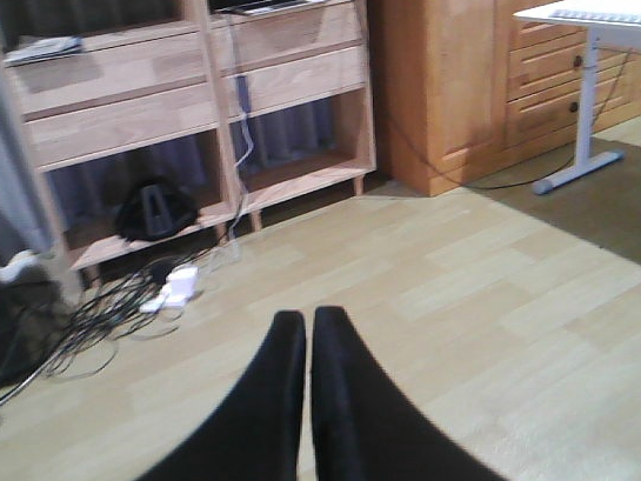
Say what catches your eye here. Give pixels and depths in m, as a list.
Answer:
- shelf (122,106): 1.698 m

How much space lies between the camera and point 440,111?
82.43 inches

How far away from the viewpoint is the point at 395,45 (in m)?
2.079

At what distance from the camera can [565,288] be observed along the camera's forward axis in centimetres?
165.9

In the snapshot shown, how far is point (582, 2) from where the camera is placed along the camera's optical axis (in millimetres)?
1764

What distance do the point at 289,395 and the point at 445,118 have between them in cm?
213.6

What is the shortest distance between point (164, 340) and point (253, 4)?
110.0 centimetres

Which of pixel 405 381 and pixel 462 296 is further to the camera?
pixel 462 296

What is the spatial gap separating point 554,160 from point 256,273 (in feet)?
4.406

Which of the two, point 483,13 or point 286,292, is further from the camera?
point 483,13

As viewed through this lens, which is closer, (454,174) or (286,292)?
(286,292)

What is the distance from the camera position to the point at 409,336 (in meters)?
1.550

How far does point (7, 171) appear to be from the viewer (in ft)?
6.485

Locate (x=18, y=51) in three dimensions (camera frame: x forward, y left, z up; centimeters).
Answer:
(153.9, 81.3, 51.0)

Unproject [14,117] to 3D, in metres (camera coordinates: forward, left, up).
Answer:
(1.574, 0.836, 0.338)

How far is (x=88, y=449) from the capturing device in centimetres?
133.6

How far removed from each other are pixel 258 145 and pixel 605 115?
1553mm

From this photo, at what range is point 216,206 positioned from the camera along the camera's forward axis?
209.3 centimetres
